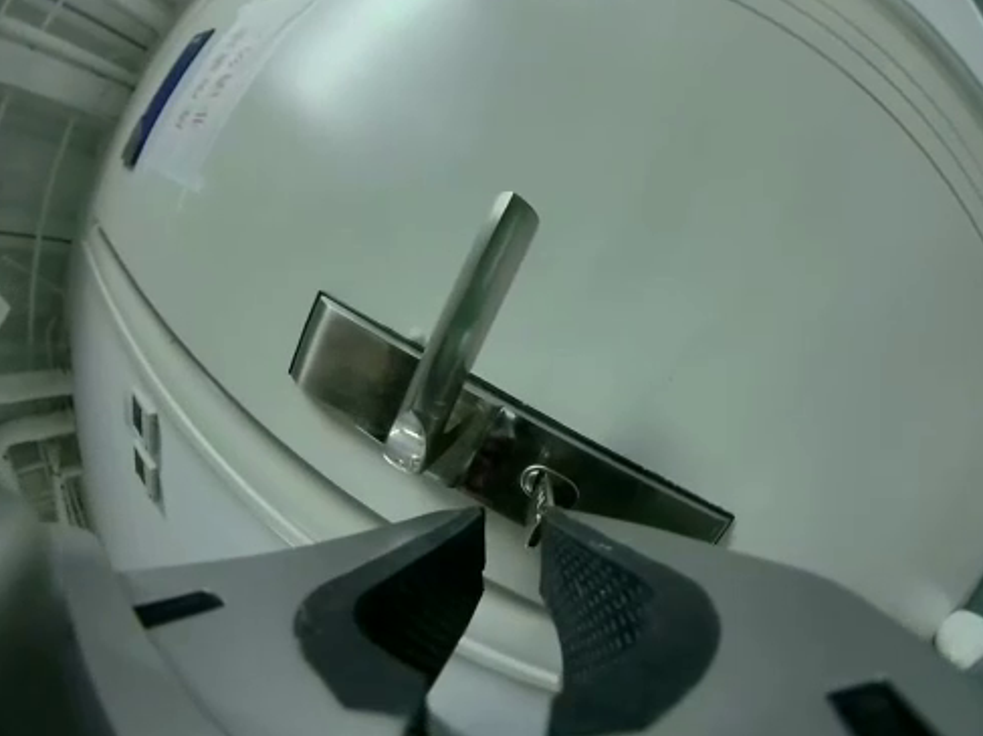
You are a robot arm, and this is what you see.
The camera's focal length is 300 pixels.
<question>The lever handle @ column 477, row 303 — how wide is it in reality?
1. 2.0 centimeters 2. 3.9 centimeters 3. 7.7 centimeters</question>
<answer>1</answer>
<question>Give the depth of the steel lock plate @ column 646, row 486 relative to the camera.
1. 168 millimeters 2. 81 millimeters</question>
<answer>1</answer>
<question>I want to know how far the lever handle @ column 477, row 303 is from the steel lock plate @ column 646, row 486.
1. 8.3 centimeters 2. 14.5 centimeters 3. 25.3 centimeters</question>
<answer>2</answer>
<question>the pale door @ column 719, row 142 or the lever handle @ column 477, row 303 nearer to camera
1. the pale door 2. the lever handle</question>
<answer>2</answer>
